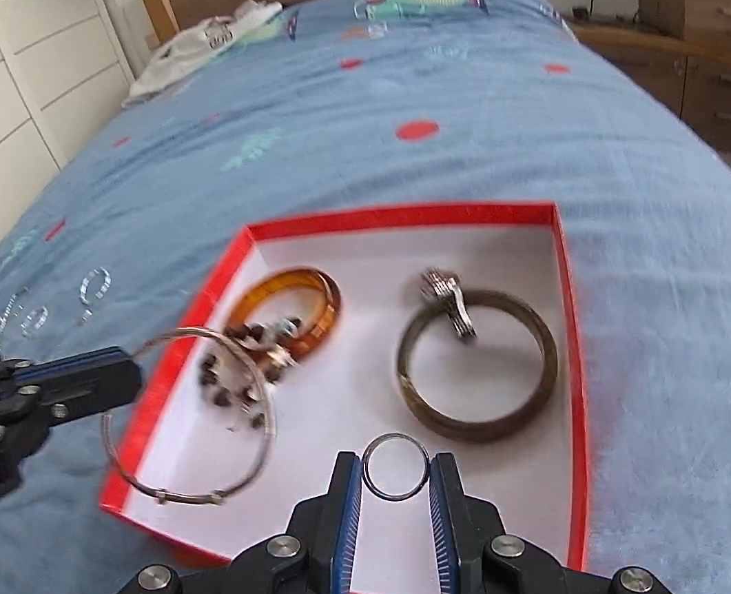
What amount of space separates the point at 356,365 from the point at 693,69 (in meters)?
1.602

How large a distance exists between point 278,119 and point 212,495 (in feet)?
1.632

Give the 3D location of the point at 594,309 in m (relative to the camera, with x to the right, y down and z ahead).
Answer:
(0.119, 0.003, 0.199)

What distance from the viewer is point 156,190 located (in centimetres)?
48.0

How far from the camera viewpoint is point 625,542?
0.119 m

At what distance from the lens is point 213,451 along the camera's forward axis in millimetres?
205

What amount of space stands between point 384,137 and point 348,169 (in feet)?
0.224

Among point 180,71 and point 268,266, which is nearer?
point 268,266

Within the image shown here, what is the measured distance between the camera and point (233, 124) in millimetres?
585

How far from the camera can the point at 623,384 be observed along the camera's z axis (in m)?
0.165

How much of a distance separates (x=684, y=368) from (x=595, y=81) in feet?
1.603

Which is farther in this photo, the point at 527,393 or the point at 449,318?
the point at 449,318

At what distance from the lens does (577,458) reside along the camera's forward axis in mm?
127

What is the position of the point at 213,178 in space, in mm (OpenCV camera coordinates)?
(-171, -138, 448)

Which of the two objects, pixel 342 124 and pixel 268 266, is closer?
pixel 268 266

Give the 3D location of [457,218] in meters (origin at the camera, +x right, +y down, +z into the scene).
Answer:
(0.053, -0.047, 0.243)

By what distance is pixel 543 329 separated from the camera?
0.186m

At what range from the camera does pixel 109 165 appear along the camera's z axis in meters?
0.677

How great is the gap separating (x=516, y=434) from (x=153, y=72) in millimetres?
1667

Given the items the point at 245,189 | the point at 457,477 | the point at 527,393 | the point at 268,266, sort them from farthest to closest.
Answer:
1. the point at 245,189
2. the point at 268,266
3. the point at 527,393
4. the point at 457,477

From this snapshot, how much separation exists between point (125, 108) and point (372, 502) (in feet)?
5.190

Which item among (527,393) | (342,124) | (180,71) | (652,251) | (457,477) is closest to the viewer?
(457,477)

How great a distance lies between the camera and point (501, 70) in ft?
1.752
